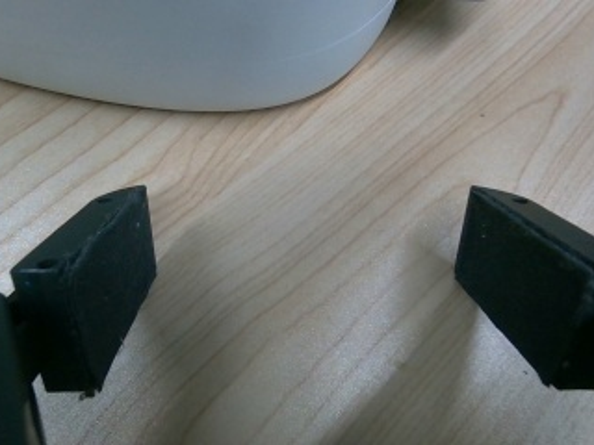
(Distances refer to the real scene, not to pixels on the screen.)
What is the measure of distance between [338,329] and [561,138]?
92mm

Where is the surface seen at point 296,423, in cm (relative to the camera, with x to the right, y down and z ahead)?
(0.0, 4.5, 9.0)

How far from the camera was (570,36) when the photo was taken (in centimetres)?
14.6

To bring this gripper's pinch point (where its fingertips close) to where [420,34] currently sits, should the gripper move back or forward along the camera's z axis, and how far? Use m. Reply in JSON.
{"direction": "forward", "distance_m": 0.030}

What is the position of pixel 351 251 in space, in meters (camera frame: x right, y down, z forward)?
(0.014, 0.008, 0.107)

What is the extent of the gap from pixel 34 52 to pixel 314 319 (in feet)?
0.343

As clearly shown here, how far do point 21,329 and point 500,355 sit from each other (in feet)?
0.329

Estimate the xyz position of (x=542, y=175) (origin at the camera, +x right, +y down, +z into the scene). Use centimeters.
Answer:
(7.2, -1.4, 12.1)

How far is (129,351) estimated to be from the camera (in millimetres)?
94

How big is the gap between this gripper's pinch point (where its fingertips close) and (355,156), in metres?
0.026

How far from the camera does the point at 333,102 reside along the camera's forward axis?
0.128m

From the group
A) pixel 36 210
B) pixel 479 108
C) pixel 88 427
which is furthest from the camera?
pixel 479 108

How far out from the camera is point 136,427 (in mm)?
87

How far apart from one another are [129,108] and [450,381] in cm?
11.7

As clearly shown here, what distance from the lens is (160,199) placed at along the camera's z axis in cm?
11.0

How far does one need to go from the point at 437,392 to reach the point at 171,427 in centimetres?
6.1

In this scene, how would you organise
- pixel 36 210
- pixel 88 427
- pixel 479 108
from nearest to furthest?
pixel 88 427
pixel 36 210
pixel 479 108

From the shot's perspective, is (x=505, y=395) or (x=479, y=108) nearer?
(x=505, y=395)

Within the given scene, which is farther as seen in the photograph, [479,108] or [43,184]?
[479,108]

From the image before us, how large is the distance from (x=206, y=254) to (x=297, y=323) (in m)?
0.029

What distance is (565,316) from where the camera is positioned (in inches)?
2.48

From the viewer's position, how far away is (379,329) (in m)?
0.099

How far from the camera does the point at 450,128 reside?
0.126 m

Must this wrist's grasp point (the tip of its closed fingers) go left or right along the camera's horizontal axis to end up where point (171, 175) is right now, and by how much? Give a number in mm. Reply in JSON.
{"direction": "left", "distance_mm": 40}

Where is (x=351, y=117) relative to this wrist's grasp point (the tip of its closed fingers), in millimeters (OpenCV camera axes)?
(12, -34, 14)

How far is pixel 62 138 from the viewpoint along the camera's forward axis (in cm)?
11.6
